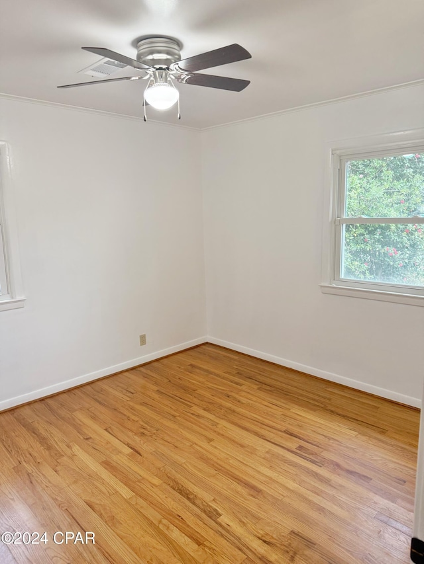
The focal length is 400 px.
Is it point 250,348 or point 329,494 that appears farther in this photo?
point 250,348

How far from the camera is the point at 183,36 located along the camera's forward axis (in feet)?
6.60

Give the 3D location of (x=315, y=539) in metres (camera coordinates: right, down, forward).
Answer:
(0.50, 1.25, 1.92)

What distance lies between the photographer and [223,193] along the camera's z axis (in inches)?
169

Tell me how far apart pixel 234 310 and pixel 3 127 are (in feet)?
9.09

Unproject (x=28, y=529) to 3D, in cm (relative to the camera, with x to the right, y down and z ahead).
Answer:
(-94, 127, 203)

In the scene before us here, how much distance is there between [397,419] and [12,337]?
10.2 ft

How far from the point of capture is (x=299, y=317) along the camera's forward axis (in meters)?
3.82

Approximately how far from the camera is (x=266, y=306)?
410cm

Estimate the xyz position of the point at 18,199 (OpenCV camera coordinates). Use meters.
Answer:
(-1.56, -0.67, 3.18)

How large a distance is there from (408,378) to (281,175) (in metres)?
2.09

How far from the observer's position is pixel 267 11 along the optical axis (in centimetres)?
178

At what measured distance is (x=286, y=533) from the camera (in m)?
1.96

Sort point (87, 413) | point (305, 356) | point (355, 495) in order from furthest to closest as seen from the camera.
1. point (305, 356)
2. point (87, 413)
3. point (355, 495)

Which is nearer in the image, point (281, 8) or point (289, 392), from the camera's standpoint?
point (281, 8)

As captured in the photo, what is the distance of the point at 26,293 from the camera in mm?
3291

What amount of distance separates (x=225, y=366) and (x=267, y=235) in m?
1.40

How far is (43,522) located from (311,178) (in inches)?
125

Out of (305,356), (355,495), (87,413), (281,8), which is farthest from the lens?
(305,356)

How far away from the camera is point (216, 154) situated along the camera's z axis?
430 cm

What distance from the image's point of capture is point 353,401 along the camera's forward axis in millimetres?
3268

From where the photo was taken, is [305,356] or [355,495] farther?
[305,356]

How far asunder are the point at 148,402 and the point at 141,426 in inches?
14.8
